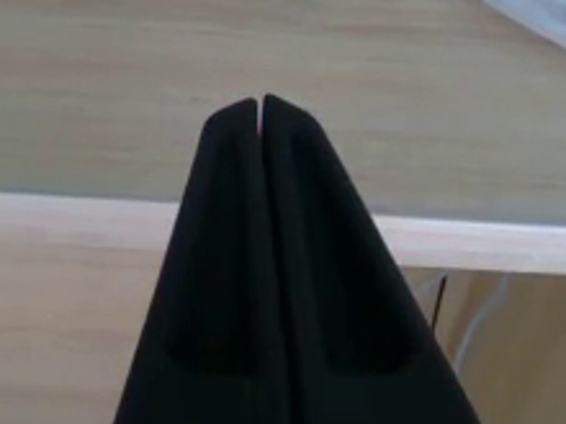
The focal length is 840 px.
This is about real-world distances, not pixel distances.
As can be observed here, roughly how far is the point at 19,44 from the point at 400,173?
0.468 ft

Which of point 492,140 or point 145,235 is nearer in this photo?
point 145,235

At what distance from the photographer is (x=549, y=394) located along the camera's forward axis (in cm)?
75.6

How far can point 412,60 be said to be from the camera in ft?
1.035

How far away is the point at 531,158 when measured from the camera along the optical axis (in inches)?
10.76

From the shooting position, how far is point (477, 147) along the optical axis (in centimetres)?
27.4

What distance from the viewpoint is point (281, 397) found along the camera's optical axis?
0.240 feet

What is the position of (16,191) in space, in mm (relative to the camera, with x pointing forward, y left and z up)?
(231, 75, 6)

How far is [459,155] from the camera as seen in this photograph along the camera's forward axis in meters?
0.269

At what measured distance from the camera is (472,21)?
0.345 m

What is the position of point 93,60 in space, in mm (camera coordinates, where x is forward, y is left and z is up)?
(290, 67, 54)

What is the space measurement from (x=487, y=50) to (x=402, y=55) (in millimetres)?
35

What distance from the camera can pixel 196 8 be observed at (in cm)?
32.8

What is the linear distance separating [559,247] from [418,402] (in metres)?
0.187

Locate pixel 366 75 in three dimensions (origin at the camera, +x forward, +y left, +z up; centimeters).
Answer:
(30.2, -2.9, 4.9)

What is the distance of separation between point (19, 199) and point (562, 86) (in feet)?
0.646

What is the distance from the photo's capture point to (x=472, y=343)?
893 mm

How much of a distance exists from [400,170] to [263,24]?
9.9 centimetres
